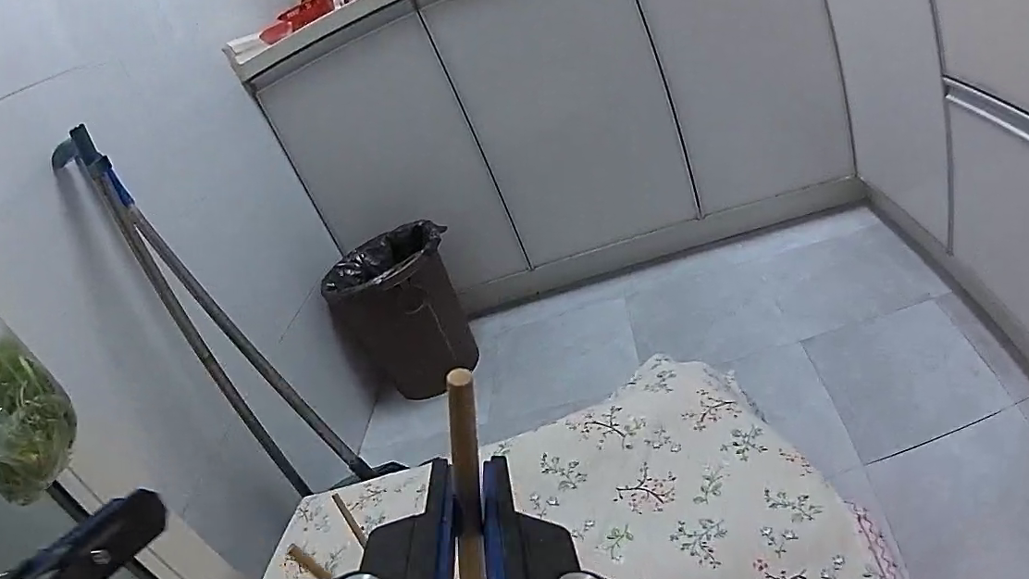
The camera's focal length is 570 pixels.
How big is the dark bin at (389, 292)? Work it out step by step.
True span ≈ 35.9 cm
Opposite edges: (377, 237), (421, 398)
Apparent span = √((421 - 377)² + (398 - 237)²) = 167 px
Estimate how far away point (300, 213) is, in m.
1.169
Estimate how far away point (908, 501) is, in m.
0.563
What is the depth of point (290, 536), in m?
0.630
